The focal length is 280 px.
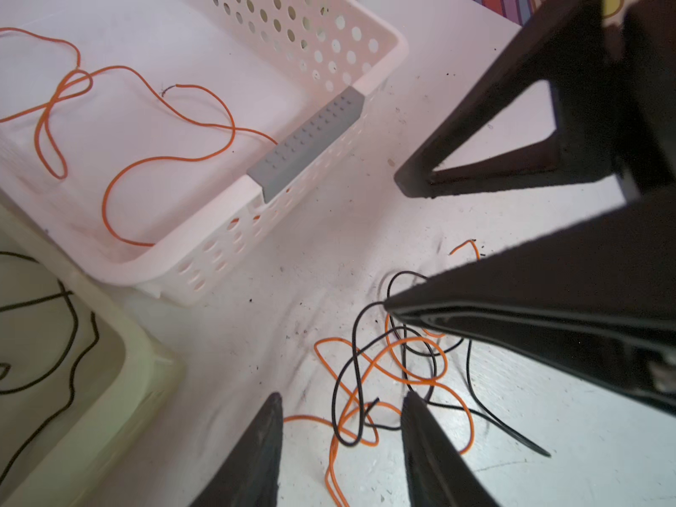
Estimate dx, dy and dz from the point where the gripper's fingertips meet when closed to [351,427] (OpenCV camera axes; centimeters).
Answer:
(0.7, 4.7, 7.4)

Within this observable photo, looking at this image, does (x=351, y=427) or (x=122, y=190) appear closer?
(x=351, y=427)

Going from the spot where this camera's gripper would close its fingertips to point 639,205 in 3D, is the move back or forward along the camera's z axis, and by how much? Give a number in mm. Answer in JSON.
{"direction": "back", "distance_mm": 48}

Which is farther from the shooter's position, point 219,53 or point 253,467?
point 219,53

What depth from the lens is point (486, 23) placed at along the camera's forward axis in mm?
363

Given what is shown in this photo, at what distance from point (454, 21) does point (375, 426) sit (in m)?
0.434

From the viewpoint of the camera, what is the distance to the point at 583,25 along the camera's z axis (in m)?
0.073

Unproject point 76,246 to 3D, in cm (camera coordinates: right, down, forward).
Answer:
(-9.2, -0.2, 10.1)

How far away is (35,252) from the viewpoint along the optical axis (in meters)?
0.100

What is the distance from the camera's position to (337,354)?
0.183m

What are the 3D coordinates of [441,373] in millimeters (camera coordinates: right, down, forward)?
(70, 75, 190)

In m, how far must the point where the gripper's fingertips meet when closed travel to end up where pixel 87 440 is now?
0.074

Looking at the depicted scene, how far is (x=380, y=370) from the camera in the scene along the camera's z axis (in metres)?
0.183

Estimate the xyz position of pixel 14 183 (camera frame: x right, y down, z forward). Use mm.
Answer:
(-119, -24, 106)

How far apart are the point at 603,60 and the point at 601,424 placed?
0.741ft

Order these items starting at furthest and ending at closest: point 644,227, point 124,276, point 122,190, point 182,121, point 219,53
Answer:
1. point 219,53
2. point 182,121
3. point 122,190
4. point 124,276
5. point 644,227

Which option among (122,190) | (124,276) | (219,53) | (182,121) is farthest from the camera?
(219,53)

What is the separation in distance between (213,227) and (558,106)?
0.128m

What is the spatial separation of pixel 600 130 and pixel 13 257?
0.963 ft

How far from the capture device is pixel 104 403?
8.8cm

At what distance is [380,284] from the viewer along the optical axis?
8.09 inches

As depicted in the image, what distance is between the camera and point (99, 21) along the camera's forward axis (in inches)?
9.75

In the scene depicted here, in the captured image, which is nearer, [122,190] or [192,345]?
[192,345]

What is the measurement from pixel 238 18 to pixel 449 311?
0.989 ft

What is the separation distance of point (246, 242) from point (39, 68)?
0.724ft

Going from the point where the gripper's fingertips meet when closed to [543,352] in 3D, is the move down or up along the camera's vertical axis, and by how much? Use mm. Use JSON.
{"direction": "up", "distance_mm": 22}

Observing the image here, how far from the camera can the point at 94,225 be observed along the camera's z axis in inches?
7.26
